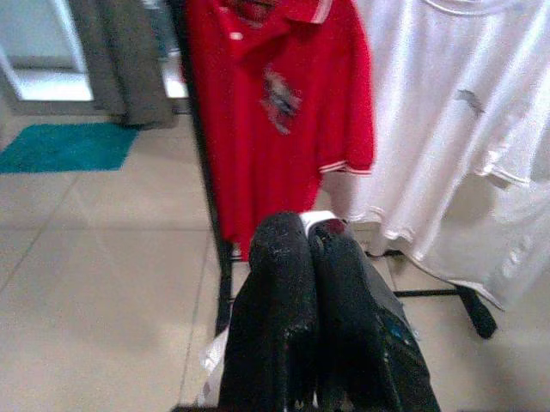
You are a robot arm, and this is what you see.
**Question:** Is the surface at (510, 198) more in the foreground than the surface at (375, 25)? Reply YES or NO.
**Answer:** NO

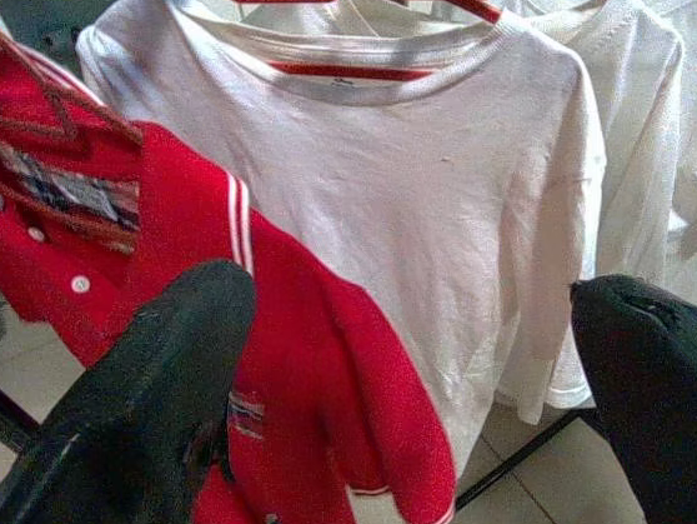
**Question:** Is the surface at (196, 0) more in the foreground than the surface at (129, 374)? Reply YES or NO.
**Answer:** NO

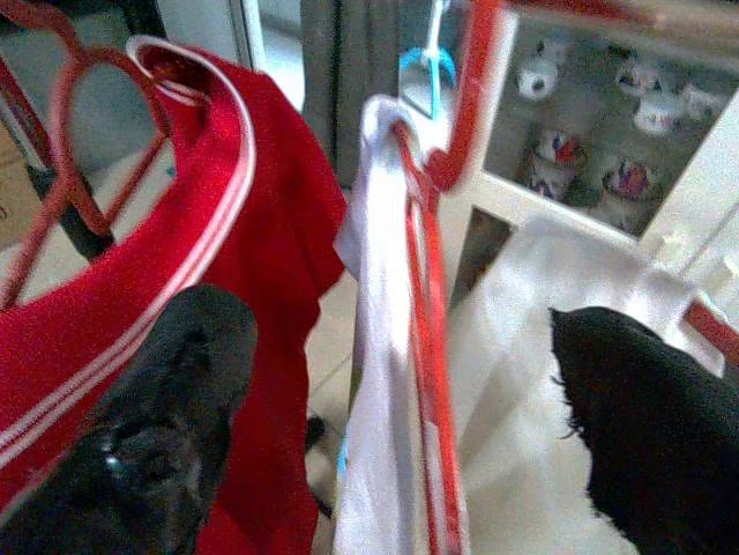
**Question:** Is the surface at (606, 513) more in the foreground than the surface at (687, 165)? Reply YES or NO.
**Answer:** YES

